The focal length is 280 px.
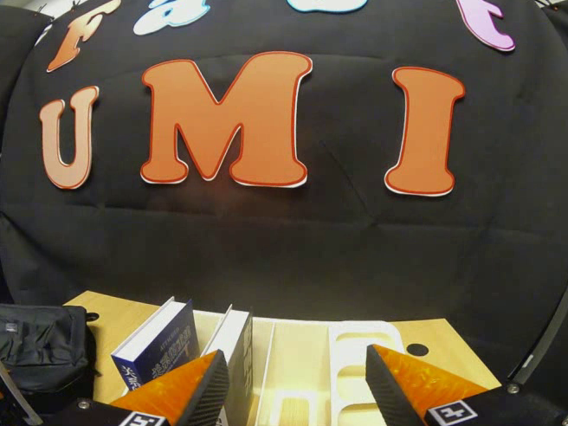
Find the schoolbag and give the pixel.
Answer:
[42, 340]

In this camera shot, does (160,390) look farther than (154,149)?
No

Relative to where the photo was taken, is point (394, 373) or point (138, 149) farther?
point (138, 149)

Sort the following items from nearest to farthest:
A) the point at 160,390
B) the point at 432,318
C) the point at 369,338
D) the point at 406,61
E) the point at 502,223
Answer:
1. the point at 160,390
2. the point at 369,338
3. the point at 406,61
4. the point at 502,223
5. the point at 432,318

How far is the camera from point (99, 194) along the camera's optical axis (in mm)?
579

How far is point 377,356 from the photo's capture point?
119 millimetres

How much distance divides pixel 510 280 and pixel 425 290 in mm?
286

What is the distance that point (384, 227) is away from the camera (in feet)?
1.82

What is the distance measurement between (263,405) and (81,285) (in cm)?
71.1

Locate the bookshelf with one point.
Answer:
(358,396)

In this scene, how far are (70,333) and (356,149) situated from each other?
69.5 centimetres

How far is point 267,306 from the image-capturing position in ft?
2.12

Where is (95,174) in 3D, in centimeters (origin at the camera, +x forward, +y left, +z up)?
(56.0, 45.3, 11.4)

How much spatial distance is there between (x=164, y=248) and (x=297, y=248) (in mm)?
311

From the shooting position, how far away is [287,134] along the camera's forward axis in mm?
505

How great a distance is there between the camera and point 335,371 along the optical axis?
0.26 m

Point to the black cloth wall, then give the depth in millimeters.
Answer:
[285, 250], 588 millimeters

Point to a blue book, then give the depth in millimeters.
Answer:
(158,340), 243 millimeters

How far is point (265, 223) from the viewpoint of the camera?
57.0 centimetres

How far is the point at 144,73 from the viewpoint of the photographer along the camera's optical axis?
1.597 feet

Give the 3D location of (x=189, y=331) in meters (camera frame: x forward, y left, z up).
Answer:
(0.328, 0.128, -0.177)
